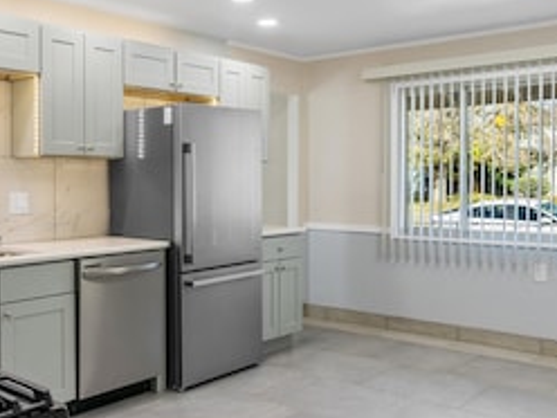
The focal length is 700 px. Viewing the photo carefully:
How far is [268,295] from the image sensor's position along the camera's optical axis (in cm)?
524

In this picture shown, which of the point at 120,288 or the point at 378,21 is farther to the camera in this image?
the point at 378,21

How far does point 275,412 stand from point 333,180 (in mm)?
2903

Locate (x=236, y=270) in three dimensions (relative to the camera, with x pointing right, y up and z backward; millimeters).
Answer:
(-295, -410, -4685)

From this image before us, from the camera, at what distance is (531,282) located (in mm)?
5456

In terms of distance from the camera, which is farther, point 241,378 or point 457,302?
point 457,302

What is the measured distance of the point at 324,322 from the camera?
21.2 feet

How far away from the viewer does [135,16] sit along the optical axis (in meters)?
4.80

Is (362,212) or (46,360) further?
(362,212)

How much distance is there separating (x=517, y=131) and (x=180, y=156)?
2633 mm

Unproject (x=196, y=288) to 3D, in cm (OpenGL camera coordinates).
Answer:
(-53, -50, -436)

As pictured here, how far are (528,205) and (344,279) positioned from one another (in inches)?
66.7

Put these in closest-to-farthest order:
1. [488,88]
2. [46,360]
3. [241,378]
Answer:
1. [46,360]
2. [241,378]
3. [488,88]

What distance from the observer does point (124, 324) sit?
3982mm

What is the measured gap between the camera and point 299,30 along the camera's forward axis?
5422 millimetres

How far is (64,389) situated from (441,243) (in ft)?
10.8

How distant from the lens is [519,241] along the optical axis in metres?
5.46

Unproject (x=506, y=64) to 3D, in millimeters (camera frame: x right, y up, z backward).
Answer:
(1680, 1095, -5448)

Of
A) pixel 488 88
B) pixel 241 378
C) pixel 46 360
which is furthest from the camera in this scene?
pixel 488 88

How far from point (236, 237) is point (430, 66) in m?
2.25

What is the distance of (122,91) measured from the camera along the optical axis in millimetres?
4396

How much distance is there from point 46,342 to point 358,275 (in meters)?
3.30

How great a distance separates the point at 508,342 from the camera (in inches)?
219
